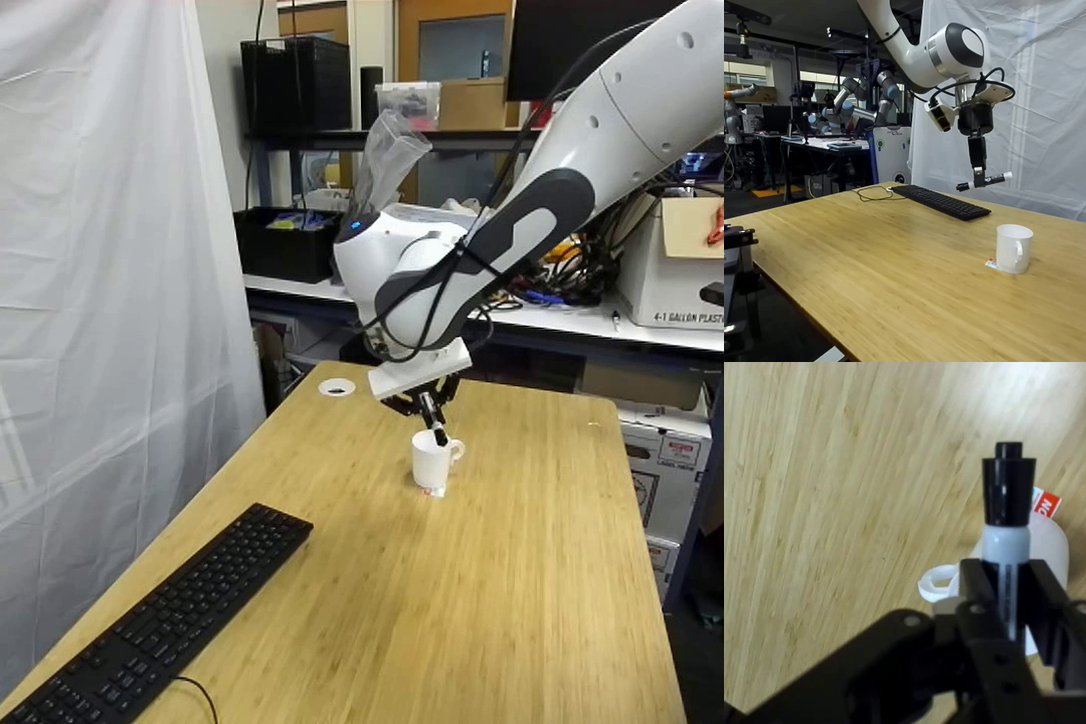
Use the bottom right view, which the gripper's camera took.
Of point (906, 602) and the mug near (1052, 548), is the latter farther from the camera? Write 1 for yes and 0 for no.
0
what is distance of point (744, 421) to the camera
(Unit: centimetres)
39.1 cm or so.
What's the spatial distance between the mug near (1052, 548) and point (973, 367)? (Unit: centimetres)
Looks like 12.9 cm.
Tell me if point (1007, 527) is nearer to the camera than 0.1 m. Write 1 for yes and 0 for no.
0
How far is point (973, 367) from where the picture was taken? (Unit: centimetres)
Roughly 29.8 cm from the viewpoint.
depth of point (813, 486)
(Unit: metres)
Approximately 0.395 m.
